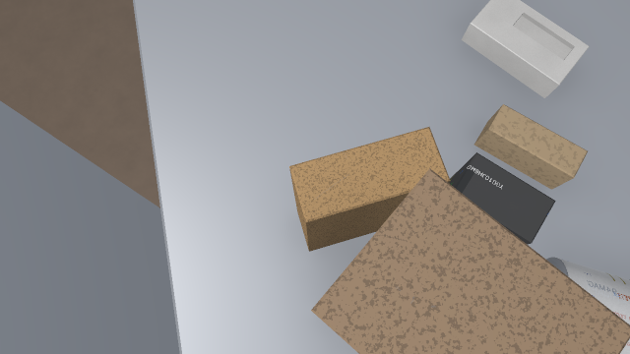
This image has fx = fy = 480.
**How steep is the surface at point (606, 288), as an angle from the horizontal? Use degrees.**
32

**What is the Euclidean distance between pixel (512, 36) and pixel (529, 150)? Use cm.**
8.4

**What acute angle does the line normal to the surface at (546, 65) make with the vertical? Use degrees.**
0

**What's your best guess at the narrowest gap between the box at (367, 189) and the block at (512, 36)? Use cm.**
11.6

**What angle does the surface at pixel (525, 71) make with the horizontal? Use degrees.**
90

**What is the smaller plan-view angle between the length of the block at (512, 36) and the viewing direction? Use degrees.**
49

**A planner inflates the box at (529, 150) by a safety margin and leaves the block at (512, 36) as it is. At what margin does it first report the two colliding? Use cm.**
3.7

